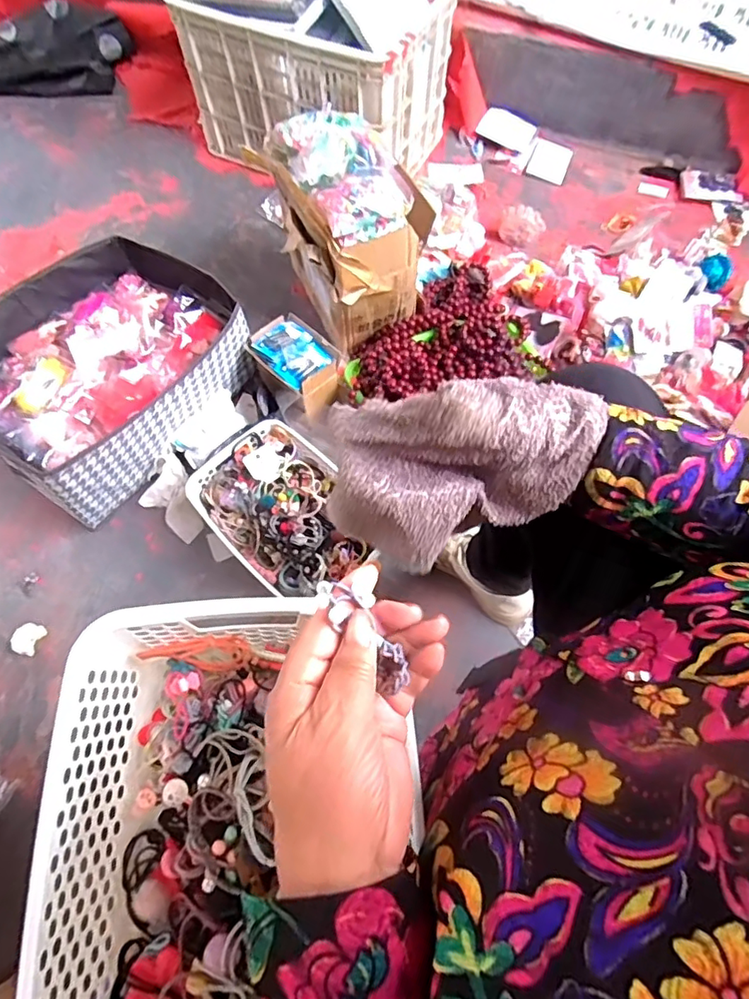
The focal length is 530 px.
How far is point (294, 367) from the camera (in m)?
0.887
